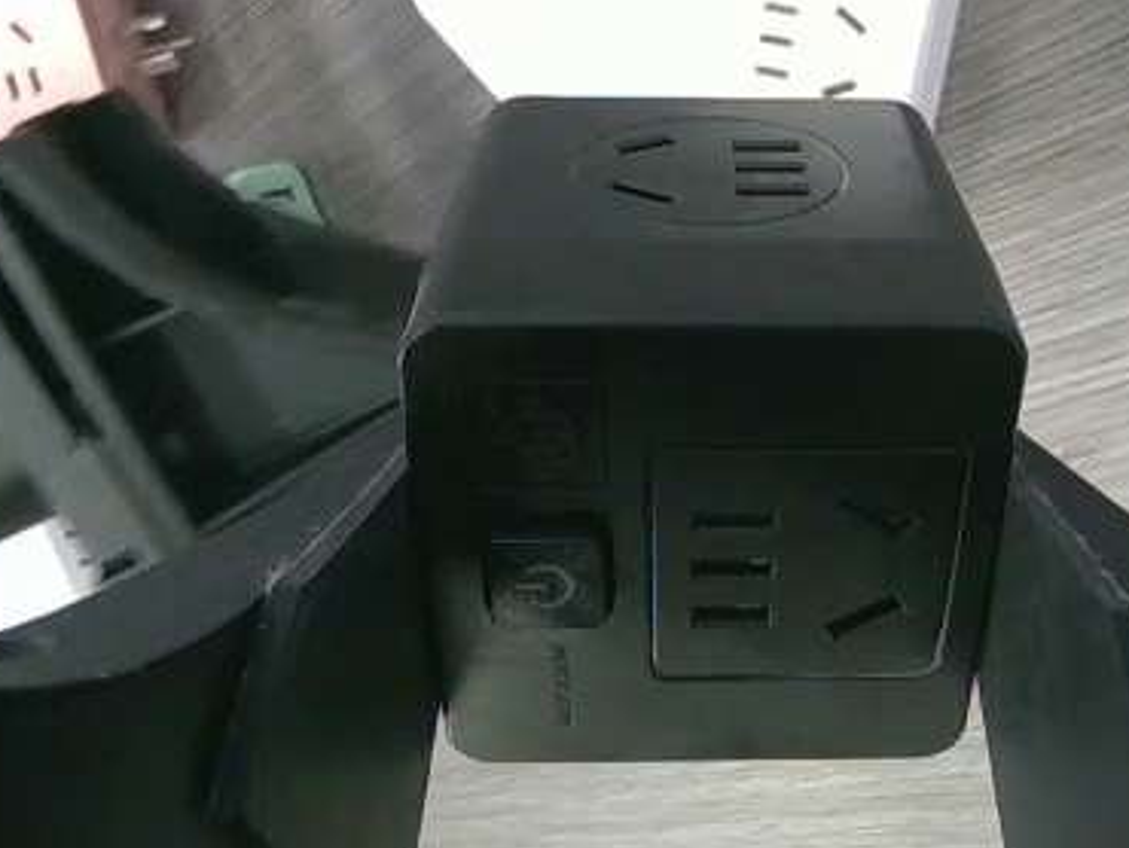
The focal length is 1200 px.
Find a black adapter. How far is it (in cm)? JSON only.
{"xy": [718, 361], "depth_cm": 10.8}
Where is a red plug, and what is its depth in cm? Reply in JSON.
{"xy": [41, 28], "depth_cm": 34.2}
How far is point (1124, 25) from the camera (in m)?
0.23
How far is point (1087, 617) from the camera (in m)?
0.09
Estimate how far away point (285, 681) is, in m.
0.08
